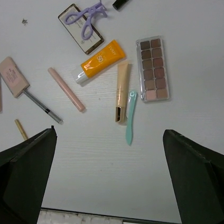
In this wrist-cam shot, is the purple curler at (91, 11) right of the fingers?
No.
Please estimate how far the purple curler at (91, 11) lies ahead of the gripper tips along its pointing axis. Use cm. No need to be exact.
Around 37 cm.
